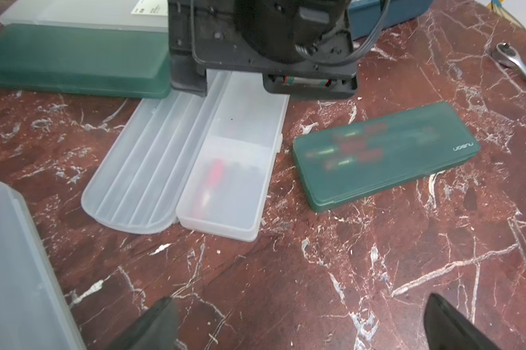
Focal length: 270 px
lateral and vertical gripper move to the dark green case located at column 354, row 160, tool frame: Right: 2.2 in, down: 1.6 in.
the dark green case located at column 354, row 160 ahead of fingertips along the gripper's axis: 6.9 in.
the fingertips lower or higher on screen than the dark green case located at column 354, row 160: Lower.
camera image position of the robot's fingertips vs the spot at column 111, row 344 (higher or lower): Higher.
